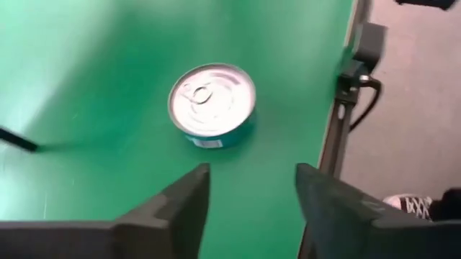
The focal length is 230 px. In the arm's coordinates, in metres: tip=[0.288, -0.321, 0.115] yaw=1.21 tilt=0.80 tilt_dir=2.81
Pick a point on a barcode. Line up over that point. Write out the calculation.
Barcode: at (207, 144)
Spot straight below the gripper: (247, 207)
Gap right in the image ~ -0.037 m
Gap up in the image ~ 0.056 m
Image right, in the arm's axes = (cos(yaw), sin(yaw)) = (cos(1.21), sin(1.21)) = (0.353, 0.936)
Image up, in the arm's axes = (-sin(yaw), cos(yaw)) = (-0.936, 0.353)
Move = gap right * image right + gap up * image up = -0.037 * (0.353, 0.936) + 0.056 * (-0.936, 0.353) = (-0.065, -0.015) m
Goal = tip + move = (0.288, -0.321) + (-0.065, -0.015) = (0.223, -0.336) m
Length of the move = sqrt((-0.065)**2 + (-0.015)**2) = 0.067 m
Lined up before moving (within 0.02 m)? 0.067 >= 0.02, so no
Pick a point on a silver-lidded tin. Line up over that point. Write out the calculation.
Silver-lidded tin: at (212, 99)
Spot straight below the gripper: (247, 207)
Gap right in the image ~ -0.031 m
Gap up in the image ~ 0.090 m
Image right, in the arm's axes = (cos(yaw), sin(yaw)) = (cos(1.21), sin(1.21)) = (0.353, 0.936)
Image up, in the arm's axes = (-sin(yaw), cos(yaw)) = (-0.936, 0.353)
Move = gap right * image right + gap up * image up = -0.031 * (0.353, 0.936) + 0.090 * (-0.936, 0.353) = (-0.095, 0.003) m
Goal = tip + move = (0.288, -0.321) + (-0.095, 0.003) = (0.193, -0.318) m
Length of the move = sqrt((-0.095)**2 + 0.003**2) = 0.095 m
Lined up before moving (within 0.02 m)? 0.095 >= 0.02, so no
